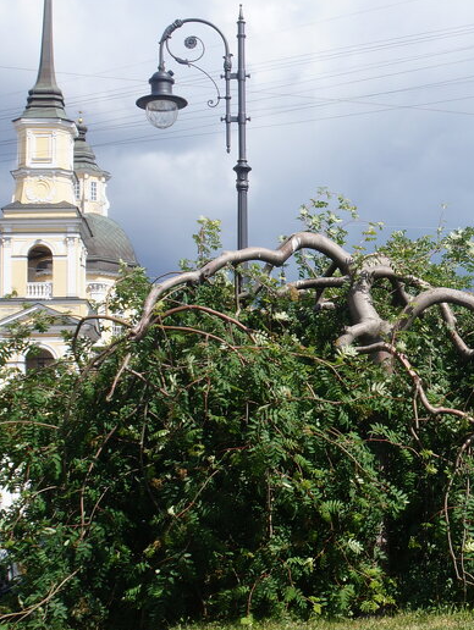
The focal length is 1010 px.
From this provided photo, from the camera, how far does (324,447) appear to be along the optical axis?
8621mm

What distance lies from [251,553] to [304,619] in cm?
78

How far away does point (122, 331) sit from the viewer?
356 inches

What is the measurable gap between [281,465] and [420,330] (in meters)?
2.75

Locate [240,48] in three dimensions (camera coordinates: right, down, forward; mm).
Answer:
(42, -3701, 13945)

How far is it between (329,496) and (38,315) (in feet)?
10.5

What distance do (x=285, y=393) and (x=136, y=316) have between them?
2.00 meters

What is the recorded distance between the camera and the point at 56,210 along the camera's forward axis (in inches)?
2179

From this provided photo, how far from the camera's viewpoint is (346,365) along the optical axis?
29.9 ft

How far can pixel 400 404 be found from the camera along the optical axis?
9198mm

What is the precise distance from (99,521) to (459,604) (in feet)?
10.7

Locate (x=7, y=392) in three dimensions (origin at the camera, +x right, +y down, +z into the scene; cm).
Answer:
(-214, 73, 939)

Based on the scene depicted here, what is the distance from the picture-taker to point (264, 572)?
8381mm

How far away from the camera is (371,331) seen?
394 inches

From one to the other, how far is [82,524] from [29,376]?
63.1 inches

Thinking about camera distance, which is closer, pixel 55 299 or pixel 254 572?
pixel 254 572

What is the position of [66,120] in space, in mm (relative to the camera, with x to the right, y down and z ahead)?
(-9830, -11237, 57914)

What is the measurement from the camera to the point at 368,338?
10.1 metres

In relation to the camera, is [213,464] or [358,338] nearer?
[213,464]

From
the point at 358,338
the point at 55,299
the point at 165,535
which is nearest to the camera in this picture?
the point at 165,535

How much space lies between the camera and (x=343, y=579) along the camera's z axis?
862 centimetres

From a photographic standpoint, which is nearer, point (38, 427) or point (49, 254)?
point (38, 427)

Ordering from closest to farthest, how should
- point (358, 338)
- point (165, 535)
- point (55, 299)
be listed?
point (165, 535) → point (358, 338) → point (55, 299)
